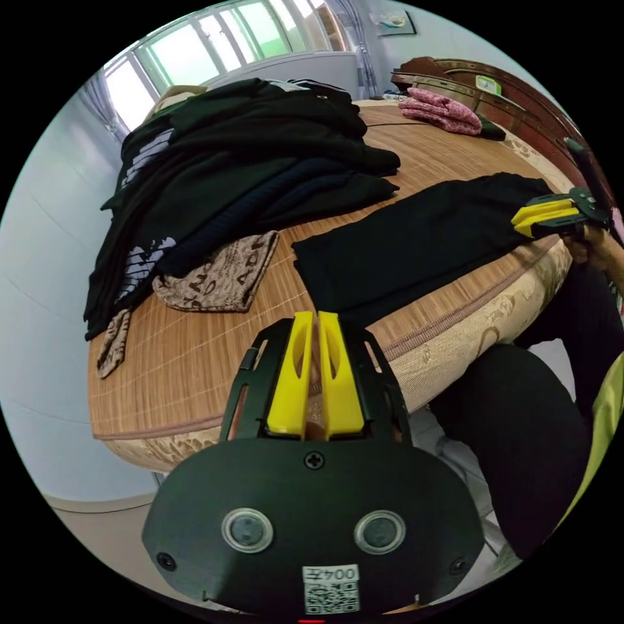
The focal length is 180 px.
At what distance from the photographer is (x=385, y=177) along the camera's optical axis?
319mm

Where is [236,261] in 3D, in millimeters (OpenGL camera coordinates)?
(-135, 98, -298)

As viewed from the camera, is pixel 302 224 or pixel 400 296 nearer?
pixel 400 296

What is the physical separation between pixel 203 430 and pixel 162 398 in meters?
0.111

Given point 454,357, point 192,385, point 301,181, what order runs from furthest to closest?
point 301,181, point 192,385, point 454,357

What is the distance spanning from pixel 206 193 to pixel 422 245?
0.367 m

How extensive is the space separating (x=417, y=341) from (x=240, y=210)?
0.331 metres

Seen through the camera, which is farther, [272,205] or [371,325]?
[272,205]

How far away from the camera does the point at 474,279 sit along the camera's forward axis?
19.3 cm

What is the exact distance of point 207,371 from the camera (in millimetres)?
232

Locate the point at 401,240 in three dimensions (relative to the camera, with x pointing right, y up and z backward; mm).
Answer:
(127, 112, -235)

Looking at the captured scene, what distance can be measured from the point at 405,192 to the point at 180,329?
50.0 centimetres

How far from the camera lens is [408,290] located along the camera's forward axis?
0.207m

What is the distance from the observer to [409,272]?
0.214 meters

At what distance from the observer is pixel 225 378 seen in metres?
0.221

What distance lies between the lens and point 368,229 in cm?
25.3

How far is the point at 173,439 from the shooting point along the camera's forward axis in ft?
0.682

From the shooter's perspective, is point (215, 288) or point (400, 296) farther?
point (215, 288)

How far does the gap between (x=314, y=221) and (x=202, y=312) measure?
9.83 inches

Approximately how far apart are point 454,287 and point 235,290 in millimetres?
300

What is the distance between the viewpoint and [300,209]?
0.284m

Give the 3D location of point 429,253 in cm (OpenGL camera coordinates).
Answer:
(16.3, 9.0, -21.9)

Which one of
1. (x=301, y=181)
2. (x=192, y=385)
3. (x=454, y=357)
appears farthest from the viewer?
(x=301, y=181)
